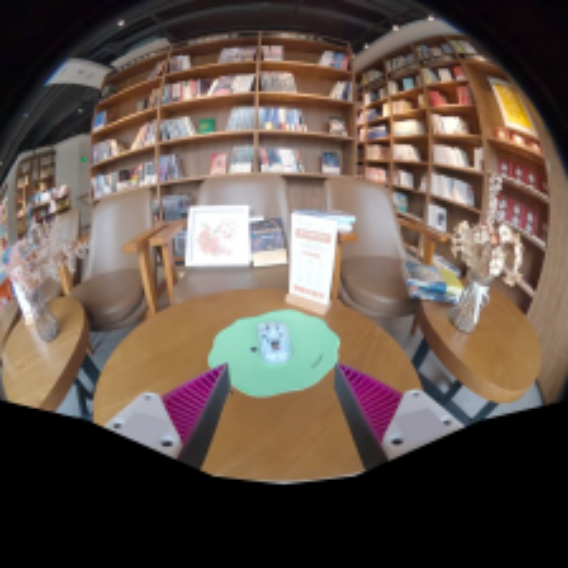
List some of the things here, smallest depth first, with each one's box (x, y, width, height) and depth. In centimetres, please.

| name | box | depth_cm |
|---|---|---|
| round wooden side table | [94, 289, 327, 193] | 25.4 |
| green mat | [208, 309, 132, 89] | 41.6 |
| white menu sign | [289, 213, 48, 91] | 46.0 |
| brown leather chair | [68, 190, 94, 142] | 73.5 |
| brown leather chair | [325, 178, 121, 142] | 84.3 |
| white framed picture | [185, 205, 66, 61] | 96.5 |
| dark book | [251, 218, 36, 48] | 99.4 |
| brown leather chair | [150, 172, 139, 132] | 103.6 |
| dark book | [322, 152, 18, 23] | 183.7 |

